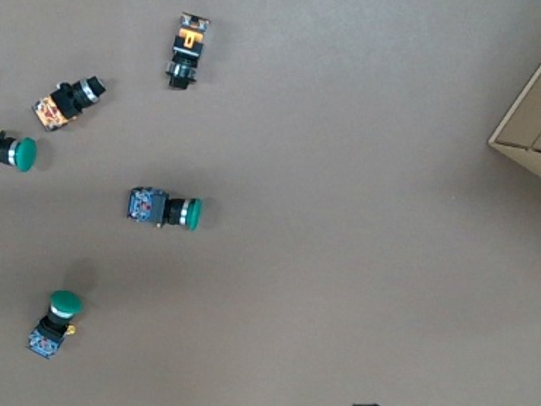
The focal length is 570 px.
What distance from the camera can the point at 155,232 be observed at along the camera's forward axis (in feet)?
2.147

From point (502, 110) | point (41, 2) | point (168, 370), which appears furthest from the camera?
point (168, 370)

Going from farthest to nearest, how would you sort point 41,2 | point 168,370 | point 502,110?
point 168,370 > point 502,110 > point 41,2

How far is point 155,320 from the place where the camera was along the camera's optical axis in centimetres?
67.7

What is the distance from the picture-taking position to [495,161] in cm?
65.7

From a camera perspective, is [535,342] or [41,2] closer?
[41,2]

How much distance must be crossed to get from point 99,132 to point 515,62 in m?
0.464

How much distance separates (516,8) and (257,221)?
361 mm

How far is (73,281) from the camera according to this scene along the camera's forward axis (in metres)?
0.662

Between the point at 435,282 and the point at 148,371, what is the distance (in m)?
0.366

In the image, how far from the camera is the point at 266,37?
0.616 meters

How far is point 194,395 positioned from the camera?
2.297 feet

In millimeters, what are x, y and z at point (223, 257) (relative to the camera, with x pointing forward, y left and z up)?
(665, 56, -65)

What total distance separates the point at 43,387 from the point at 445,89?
60.1cm

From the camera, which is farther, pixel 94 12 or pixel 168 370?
pixel 168 370

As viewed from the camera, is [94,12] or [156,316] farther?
[156,316]

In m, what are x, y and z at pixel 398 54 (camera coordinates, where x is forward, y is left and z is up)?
(0.627, -0.138, 0.161)

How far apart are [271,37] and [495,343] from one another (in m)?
0.451

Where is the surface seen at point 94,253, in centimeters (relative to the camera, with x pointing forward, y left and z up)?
(65.6, 21.0, -6.0)

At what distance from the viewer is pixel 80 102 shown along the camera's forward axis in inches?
23.47

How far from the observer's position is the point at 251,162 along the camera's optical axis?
0.643 metres

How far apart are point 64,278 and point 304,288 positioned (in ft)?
0.943

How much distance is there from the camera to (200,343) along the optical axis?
686 mm
